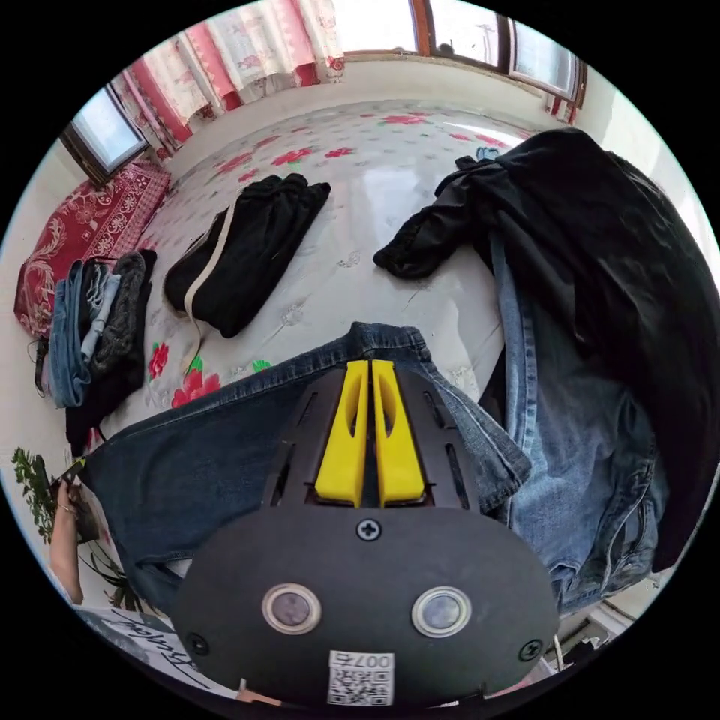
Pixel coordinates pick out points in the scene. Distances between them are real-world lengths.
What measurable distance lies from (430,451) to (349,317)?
259 millimetres

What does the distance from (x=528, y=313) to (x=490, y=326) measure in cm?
5.8

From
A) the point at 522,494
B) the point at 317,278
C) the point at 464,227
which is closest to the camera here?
the point at 522,494

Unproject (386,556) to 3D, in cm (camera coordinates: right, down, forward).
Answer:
(0.6, 4.6, 3.9)

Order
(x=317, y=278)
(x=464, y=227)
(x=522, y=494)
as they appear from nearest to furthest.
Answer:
(x=522, y=494) → (x=464, y=227) → (x=317, y=278)

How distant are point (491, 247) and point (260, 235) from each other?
399mm

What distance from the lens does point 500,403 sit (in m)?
0.223

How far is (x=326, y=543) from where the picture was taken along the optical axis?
0.042 meters

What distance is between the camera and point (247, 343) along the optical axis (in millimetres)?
320

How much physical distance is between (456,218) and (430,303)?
0.473ft

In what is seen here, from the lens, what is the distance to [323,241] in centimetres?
35.4

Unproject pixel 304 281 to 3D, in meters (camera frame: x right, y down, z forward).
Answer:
(-0.098, -0.146, 0.334)

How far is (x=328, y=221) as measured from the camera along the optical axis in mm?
369

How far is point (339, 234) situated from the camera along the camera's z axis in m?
0.353

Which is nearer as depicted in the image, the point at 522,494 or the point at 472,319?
the point at 522,494

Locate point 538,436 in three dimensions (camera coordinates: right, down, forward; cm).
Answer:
(22.2, 8.7, 20.1)

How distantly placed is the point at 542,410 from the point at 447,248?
26.8 cm

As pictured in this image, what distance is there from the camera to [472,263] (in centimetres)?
29.9

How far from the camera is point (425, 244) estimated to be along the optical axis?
27.3 cm

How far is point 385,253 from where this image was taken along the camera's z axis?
29.7cm

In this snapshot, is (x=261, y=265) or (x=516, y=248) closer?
(x=516, y=248)

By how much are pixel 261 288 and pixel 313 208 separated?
21.1 centimetres
